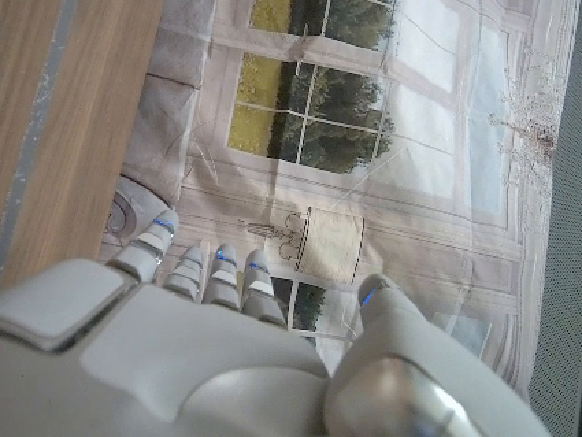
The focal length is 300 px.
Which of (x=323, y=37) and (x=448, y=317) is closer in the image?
(x=323, y=37)

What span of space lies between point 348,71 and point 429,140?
182mm

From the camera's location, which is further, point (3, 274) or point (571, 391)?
point (571, 391)

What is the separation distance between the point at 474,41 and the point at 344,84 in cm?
31.6

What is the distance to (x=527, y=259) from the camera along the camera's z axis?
675 mm

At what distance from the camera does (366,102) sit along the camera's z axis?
551mm

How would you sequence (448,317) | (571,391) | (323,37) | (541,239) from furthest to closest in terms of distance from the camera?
(571,391) > (541,239) > (448,317) > (323,37)

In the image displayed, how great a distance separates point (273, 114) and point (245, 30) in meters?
0.14

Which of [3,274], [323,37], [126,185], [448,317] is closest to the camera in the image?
[3,274]

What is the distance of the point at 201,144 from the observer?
494 mm

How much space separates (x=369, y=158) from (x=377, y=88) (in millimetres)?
105

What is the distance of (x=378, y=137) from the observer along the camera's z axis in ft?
1.83

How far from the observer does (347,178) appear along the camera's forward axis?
556mm

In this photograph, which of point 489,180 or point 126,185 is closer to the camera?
point 126,185

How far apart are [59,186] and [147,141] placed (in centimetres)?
24.0

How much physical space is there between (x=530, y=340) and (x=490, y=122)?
39.3cm

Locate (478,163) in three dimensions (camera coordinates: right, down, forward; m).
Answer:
(0.338, -0.091, 0.644)

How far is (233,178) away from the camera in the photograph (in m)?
0.51

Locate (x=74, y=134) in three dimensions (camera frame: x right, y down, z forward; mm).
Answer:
(-201, -72, 256)

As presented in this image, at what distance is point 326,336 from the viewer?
22.65 inches

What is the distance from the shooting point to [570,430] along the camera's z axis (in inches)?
45.84

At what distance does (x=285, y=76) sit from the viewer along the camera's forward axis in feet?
1.73

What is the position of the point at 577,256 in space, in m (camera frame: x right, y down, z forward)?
(0.983, 0.133, 1.261)
